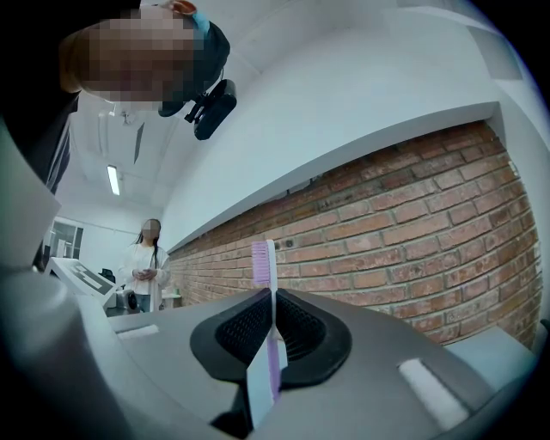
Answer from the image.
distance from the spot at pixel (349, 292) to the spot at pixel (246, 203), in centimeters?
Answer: It's about 56.5 cm.
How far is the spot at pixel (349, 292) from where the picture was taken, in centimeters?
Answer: 35.7 cm or so.
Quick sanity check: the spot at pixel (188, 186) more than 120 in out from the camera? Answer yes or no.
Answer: no
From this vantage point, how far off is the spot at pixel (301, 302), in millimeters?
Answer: Close to 81 mm.
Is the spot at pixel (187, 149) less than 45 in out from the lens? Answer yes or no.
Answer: no
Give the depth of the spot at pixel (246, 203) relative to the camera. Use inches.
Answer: Estimated at 24.6 in.
